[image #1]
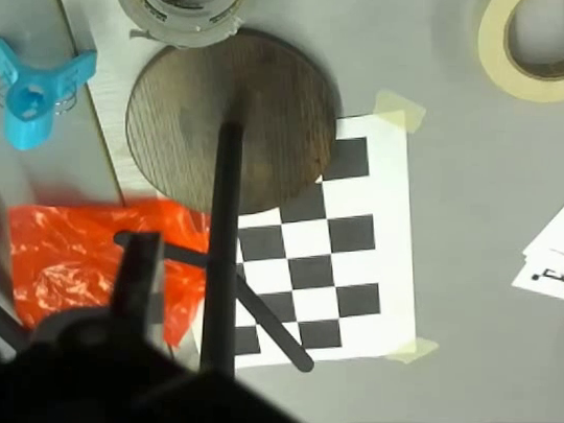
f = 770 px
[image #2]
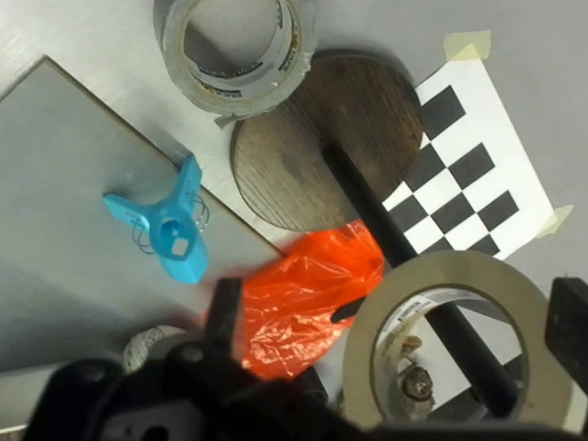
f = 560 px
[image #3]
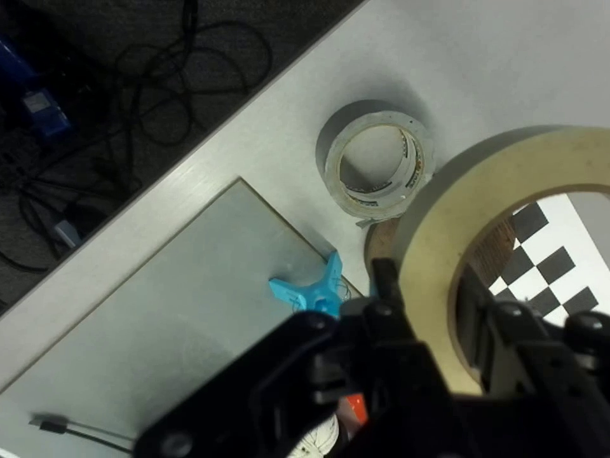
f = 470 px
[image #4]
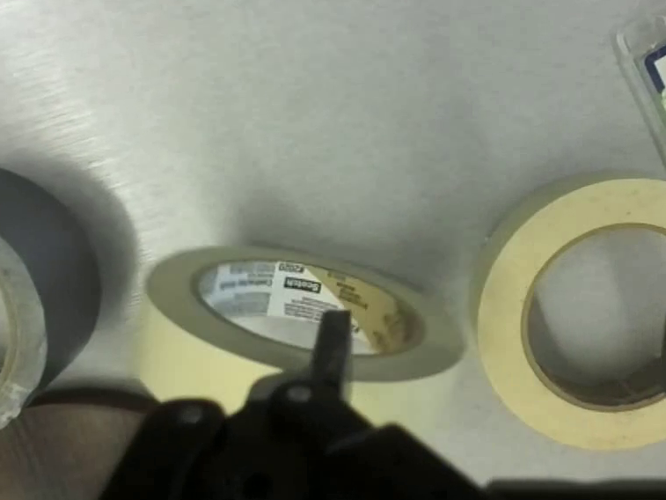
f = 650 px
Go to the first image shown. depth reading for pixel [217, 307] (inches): 17.8
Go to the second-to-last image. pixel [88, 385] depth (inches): 21.0
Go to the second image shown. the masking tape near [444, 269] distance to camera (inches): 11.1
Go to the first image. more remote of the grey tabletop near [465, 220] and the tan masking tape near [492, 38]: grey tabletop
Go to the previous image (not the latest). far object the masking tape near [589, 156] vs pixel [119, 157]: pixel [119, 157]
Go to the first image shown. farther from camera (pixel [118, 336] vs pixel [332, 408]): pixel [332, 408]
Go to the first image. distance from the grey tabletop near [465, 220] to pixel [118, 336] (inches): 24.2
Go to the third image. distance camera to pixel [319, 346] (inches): 4.4
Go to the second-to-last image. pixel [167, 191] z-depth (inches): 17.7
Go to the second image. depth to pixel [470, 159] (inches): 22.2
